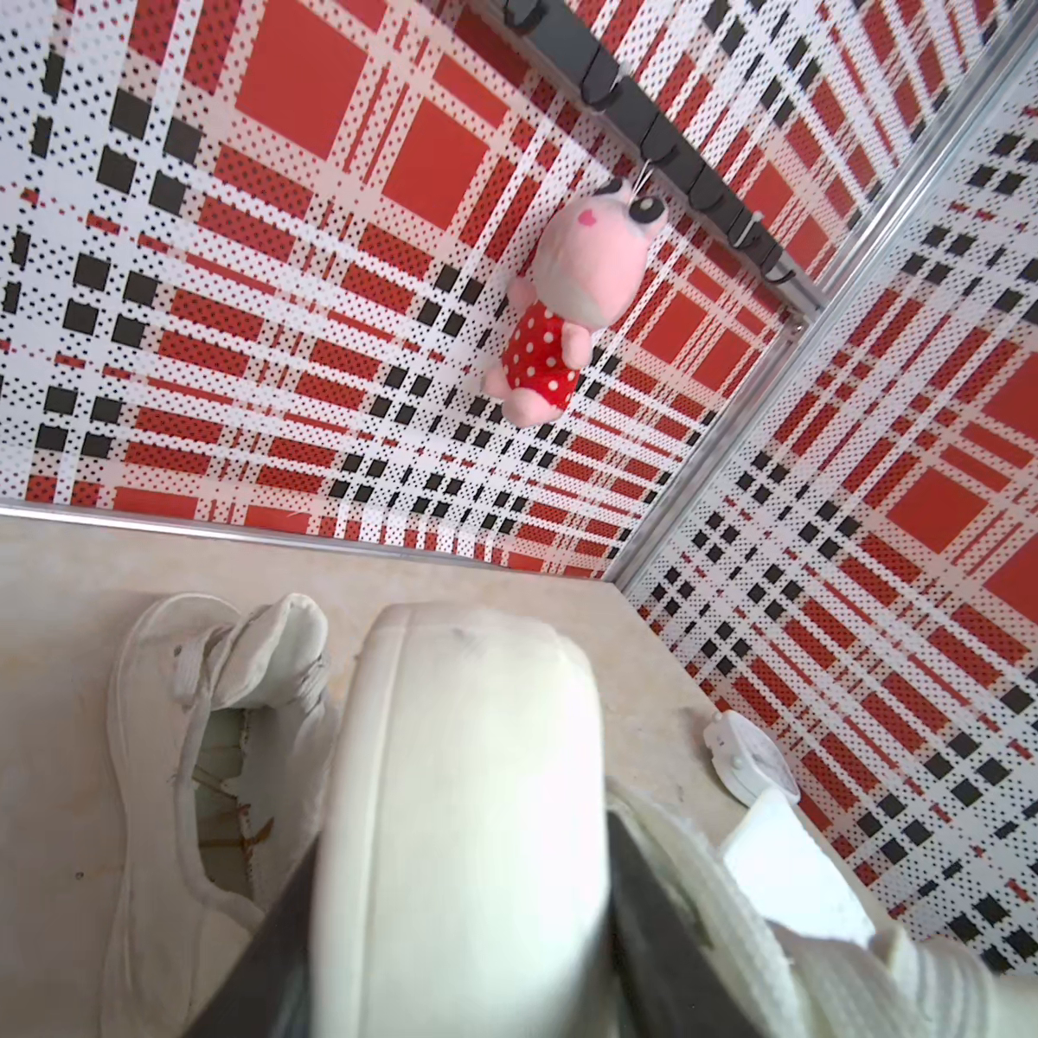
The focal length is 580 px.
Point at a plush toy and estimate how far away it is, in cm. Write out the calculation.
Location: (578, 290)
Edges: (529, 277), (607, 324)
Apparent size = √((607 - 529)² + (324 - 277)²) = 91 px
Physical size ≈ 8.0 cm
Depth = focal length · physical size / apparent size = 580 · 8.0 / 91 = 51.0 cm
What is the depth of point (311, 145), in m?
0.417
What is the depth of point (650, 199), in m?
0.460
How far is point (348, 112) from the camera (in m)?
0.413
